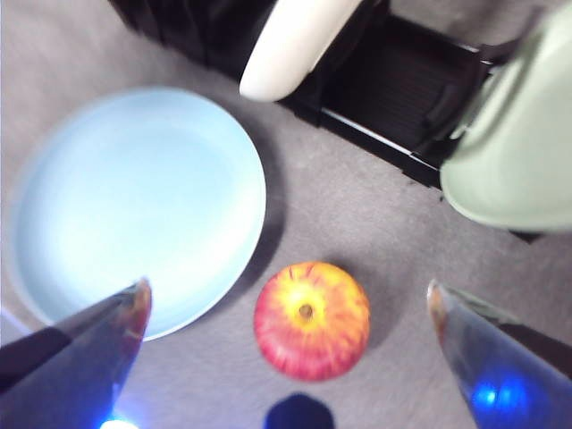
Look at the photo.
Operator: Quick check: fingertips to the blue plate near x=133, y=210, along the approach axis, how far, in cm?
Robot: 19 cm
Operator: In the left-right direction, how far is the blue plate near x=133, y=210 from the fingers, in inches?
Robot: left: 5 in
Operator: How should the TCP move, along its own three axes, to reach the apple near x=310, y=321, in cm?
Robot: right: 1 cm, then down: 6 cm, then forward: 7 cm
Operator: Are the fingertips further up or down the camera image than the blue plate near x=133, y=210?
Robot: down
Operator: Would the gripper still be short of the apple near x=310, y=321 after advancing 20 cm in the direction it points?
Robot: no
